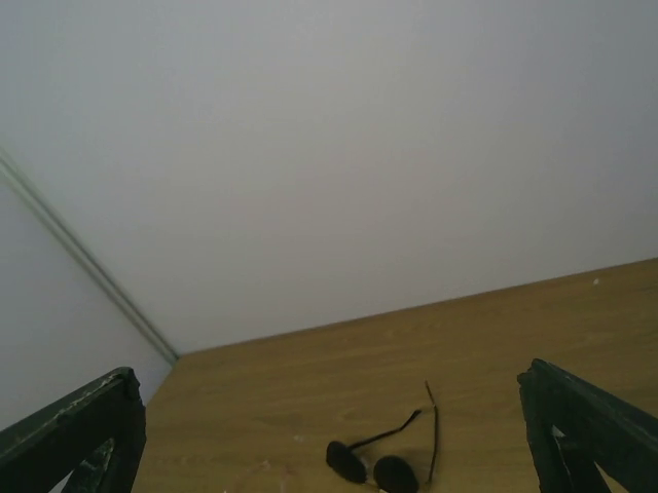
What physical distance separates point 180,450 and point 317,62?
69.4 centimetres

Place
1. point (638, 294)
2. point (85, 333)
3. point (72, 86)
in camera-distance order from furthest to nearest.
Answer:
point (85, 333), point (72, 86), point (638, 294)

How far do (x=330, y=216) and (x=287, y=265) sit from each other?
0.154 m

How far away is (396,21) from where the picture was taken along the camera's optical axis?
1.641ft

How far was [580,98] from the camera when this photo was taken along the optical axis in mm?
501

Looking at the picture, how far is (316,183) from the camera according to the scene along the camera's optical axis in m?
0.668

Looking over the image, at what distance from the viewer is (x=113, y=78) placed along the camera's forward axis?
64.6cm

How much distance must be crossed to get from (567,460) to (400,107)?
54.1 cm

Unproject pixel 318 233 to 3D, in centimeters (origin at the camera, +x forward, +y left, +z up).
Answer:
(72.7, 2.2, 2.6)

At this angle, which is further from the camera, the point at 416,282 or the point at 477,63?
the point at 416,282

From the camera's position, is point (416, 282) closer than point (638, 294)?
No

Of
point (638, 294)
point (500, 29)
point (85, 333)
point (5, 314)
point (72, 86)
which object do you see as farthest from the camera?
point (85, 333)

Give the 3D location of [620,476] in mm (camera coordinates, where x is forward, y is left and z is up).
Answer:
(64, -47, -37)

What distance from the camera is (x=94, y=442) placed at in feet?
0.252

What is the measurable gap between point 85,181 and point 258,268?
0.383 m

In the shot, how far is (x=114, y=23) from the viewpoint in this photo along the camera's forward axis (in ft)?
1.944

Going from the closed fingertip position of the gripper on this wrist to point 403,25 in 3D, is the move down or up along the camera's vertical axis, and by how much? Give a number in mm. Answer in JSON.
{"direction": "up", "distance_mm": 313}

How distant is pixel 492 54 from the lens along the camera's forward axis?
497 mm

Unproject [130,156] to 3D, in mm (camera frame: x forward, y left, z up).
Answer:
(729, 366, 167)

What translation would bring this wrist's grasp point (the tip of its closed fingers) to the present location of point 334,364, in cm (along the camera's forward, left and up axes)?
(62.2, -0.7, -17.4)

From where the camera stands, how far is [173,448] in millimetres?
737

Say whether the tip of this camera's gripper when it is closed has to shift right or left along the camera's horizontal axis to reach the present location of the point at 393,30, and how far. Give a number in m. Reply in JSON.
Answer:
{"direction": "right", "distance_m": 0.079}

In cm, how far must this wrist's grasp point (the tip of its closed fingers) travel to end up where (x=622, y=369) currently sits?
52.0

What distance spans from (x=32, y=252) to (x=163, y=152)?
389 mm

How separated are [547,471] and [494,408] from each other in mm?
476

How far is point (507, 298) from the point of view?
64.9 centimetres
